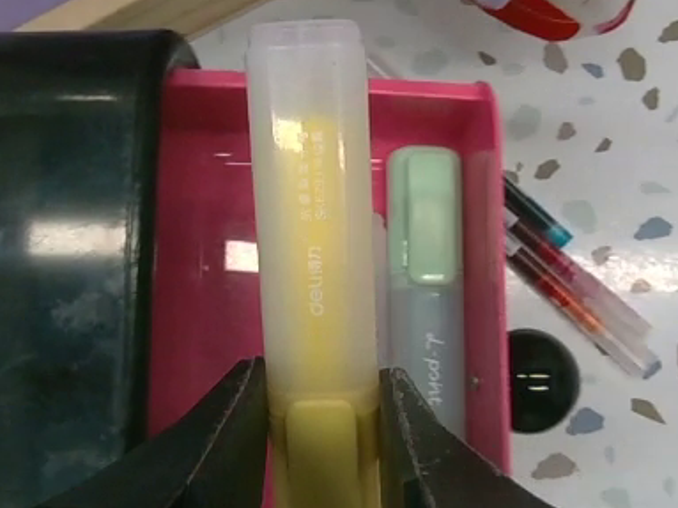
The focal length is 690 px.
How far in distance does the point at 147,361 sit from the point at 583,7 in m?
0.20

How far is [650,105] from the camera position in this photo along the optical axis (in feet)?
1.16

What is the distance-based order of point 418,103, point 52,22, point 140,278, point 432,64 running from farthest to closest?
point 432,64, point 52,22, point 418,103, point 140,278

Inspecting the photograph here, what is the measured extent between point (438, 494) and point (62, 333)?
0.367 ft

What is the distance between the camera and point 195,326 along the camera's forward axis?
21.0 cm

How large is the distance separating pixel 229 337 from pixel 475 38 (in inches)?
9.20

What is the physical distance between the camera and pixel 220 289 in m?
0.22

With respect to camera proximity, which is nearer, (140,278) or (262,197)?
(262,197)

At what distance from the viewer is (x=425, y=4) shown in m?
0.37

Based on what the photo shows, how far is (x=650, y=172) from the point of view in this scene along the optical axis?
348 millimetres

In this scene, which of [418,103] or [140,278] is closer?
[140,278]

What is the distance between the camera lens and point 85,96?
6.79 inches

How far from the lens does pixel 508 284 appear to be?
34.1 centimetres

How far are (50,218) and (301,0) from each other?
0.820 ft

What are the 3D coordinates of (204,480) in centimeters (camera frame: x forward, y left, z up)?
(8.4, 1.6, -2.8)

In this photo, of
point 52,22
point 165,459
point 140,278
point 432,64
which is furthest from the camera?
point 432,64

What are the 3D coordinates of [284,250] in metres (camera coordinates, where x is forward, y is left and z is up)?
(0.138, 0.011, 0.001)

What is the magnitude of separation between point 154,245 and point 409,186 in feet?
0.26

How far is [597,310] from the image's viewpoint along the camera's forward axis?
33.3 centimetres

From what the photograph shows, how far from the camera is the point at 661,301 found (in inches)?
13.19

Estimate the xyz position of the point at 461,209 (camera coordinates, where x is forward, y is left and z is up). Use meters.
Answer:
(0.215, -0.038, 0.014)

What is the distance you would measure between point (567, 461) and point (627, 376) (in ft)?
0.17

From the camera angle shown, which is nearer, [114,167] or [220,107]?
[114,167]
